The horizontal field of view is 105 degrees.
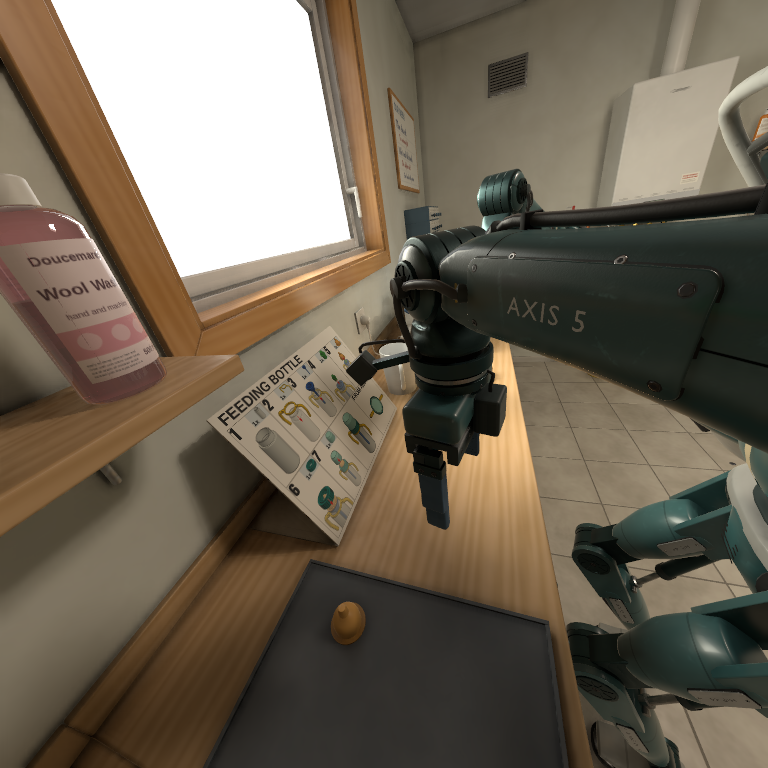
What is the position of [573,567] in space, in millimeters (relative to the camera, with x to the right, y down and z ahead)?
(787, 762, 1204)

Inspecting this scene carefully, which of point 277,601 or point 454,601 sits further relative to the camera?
point 277,601

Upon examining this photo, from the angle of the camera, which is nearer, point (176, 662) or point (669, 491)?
point (176, 662)

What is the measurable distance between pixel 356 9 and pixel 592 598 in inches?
92.14

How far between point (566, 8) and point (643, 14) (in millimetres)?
417

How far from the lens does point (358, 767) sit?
0.289 metres

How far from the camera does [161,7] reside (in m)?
0.540

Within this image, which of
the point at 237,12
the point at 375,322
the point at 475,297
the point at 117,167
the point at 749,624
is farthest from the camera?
the point at 375,322

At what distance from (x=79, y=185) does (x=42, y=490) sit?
0.350m

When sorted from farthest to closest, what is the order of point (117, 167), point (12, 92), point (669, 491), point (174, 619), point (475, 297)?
1. point (669, 491)
2. point (174, 619)
3. point (117, 167)
4. point (12, 92)
5. point (475, 297)

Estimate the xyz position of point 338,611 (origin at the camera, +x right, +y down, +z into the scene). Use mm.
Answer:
(-59, 295, 376)

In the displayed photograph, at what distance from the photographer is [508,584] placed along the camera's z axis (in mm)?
415

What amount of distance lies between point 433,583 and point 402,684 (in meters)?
0.120

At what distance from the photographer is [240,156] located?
71.7cm

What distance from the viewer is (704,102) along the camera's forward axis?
5.083 feet

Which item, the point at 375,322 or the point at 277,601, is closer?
the point at 277,601

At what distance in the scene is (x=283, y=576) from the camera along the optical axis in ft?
1.559

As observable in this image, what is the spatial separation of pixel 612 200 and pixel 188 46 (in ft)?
7.510

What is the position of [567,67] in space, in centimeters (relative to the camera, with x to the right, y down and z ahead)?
(114.9, -198.2, 181.6)

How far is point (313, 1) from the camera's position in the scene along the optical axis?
0.987 metres

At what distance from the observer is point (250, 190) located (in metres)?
0.749

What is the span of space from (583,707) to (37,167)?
1.647 meters

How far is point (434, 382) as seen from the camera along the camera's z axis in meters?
0.232
